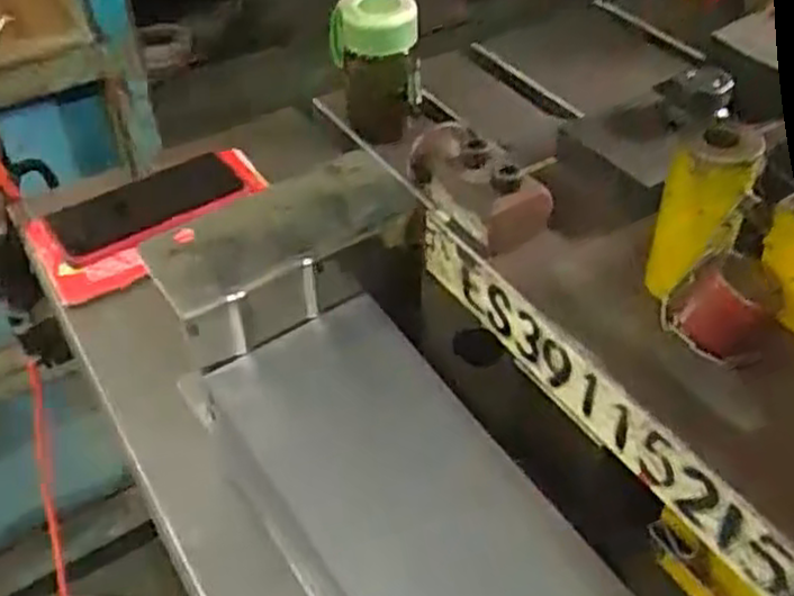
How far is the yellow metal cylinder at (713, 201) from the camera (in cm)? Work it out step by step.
Endpoints: (733, 122), (662, 301)
True span ≈ 9.8 cm
Span in the image = √((733 − 662)² + (301 − 122)²) = 193 px
Focal length ≈ 850 px
Depth = focal length × true span ÷ span in the image = 850 × 9.8 ÷ 193 = 43.2 cm
